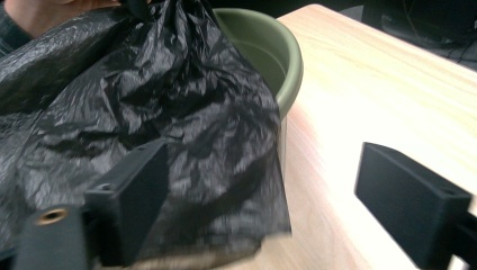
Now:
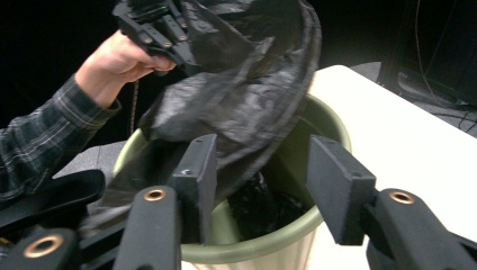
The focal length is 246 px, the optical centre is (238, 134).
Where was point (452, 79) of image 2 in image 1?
[437, 16]
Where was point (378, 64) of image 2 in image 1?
[361, 8]
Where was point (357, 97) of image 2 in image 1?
[332, 35]
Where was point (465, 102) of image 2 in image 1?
[449, 40]
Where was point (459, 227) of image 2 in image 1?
[434, 153]
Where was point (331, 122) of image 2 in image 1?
[283, 41]
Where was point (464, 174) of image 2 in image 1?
[441, 101]
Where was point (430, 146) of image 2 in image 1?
[408, 77]
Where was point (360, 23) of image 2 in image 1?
out of view
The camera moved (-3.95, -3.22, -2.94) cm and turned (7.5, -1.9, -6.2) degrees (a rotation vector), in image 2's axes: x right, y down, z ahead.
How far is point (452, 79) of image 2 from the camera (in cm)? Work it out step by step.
Same point in image 1: (437, 16)
Lens distortion: small
Without the rotation = (437, 16) rotated by (-7.5, 1.9, 6.2) degrees = (451, 72)
Shift in y = 72 - 79 = -7 px, too small to triangulate
Depth by eye ≈ 137.2 cm
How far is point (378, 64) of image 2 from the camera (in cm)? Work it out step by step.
Same point in image 1: (361, 8)
Lens distortion: small
Without the rotation = (361, 8) rotated by (-7.5, 1.9, 6.2) degrees = (375, 58)
Shift in y = 58 - 64 = -6 px, too small to triangulate
Depth by eye ≈ 160.0 cm
